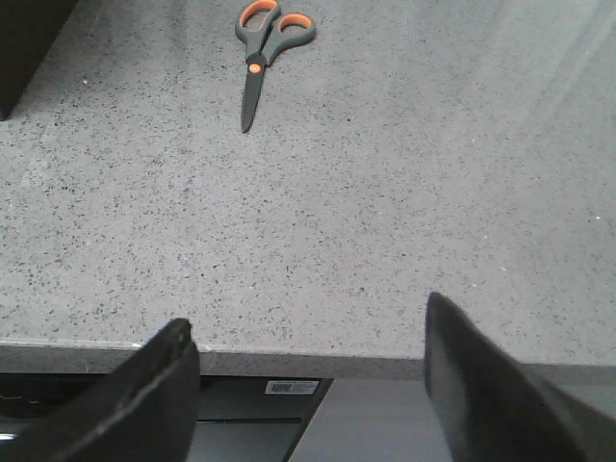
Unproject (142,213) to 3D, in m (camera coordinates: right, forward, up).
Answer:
(-0.110, 0.321, 0.005)

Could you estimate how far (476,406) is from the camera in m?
0.09

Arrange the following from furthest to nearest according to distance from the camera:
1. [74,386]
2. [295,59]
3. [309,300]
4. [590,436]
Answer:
[295,59], [74,386], [309,300], [590,436]

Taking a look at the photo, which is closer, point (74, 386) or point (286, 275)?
point (286, 275)

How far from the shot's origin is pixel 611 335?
0.32 m

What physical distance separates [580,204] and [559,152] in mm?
63

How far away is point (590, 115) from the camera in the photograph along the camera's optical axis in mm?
481

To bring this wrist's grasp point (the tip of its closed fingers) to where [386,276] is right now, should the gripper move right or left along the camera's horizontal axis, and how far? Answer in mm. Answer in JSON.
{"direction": "right", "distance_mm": 52}

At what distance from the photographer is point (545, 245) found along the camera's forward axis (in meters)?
0.36

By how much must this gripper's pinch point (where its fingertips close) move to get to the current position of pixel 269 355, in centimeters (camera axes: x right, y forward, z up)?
(-2.4, 16.3, -4.8)

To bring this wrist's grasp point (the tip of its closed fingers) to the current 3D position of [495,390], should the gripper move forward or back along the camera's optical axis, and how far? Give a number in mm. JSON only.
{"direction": "back", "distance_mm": 36}

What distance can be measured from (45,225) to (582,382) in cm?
36.6

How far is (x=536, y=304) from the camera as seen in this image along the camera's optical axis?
325 millimetres

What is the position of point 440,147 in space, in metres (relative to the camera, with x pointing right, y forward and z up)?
(0.117, 0.413, 0.063)

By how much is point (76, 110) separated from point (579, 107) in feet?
1.55

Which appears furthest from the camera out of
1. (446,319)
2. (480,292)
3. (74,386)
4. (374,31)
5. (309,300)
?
(374,31)

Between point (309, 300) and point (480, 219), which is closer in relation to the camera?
point (309, 300)

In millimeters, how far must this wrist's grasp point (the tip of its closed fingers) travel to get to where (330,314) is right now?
182

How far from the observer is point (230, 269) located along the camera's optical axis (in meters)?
0.30

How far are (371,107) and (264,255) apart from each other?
194 millimetres

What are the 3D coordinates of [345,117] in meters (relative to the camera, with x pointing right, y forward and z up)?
(0.035, 0.418, 0.090)

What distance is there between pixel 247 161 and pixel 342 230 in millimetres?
93

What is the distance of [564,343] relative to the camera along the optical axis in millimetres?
310

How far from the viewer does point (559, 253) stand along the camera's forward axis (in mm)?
357

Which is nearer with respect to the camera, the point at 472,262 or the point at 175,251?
the point at 175,251

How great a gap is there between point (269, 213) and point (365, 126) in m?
0.13

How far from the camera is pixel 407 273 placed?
0.32 meters
